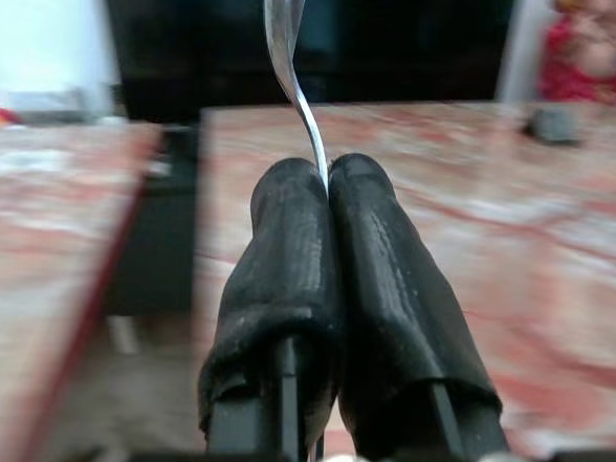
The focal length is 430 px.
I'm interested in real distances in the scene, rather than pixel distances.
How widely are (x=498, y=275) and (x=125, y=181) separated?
431mm

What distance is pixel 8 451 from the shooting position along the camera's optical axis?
20.0 cm

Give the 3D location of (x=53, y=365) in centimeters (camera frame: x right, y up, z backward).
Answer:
(-15.3, -8.1, -25.1)

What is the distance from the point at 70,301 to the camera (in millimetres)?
304

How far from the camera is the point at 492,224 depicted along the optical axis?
1.337 ft

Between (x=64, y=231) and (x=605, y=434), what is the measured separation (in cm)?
43.8

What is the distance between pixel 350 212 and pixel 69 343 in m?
0.266

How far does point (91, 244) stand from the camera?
14.79 inches

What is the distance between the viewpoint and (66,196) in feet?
1.536

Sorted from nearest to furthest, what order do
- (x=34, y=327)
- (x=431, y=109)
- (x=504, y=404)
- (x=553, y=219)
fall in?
1. (x=504, y=404)
2. (x=34, y=327)
3. (x=553, y=219)
4. (x=431, y=109)

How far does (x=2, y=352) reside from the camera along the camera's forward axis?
257mm

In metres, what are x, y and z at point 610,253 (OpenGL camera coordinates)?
(0.269, -0.020, -0.367)

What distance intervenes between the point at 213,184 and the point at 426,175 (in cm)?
26.2

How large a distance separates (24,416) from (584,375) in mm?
309

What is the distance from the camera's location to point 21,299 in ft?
0.998

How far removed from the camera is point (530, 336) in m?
0.269

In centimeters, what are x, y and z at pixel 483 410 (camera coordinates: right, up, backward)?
(2.8, -2.9, -6.7)

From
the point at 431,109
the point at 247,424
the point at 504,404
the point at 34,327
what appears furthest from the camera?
the point at 431,109

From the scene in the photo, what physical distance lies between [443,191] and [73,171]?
0.469 m

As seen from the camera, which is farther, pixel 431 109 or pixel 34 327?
pixel 431 109

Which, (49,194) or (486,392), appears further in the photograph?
(49,194)

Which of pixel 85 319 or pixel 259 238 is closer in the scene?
pixel 259 238

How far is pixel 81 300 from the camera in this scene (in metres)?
0.306
